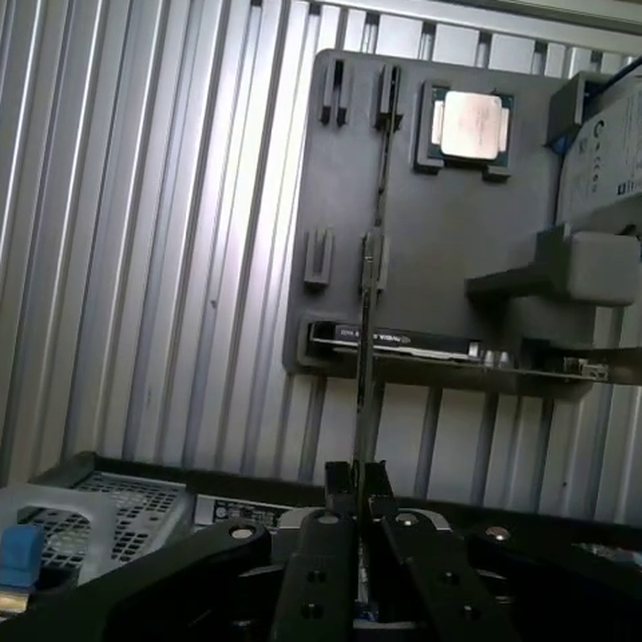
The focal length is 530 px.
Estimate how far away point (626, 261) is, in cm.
21.1
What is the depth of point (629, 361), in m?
0.252
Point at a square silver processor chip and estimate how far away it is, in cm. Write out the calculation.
Location: (470, 121)
Endpoints: (434, 122), (506, 129)
Span in the image = sqrt((506 - 434)^2 + (129 - 122)^2) = 72 px
Physical span ≈ 4.7 cm
Distance from the camera = focal length * physical span / span in the image = 530 * 4.7 / 72 = 34.6 cm
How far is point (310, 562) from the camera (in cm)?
9.1
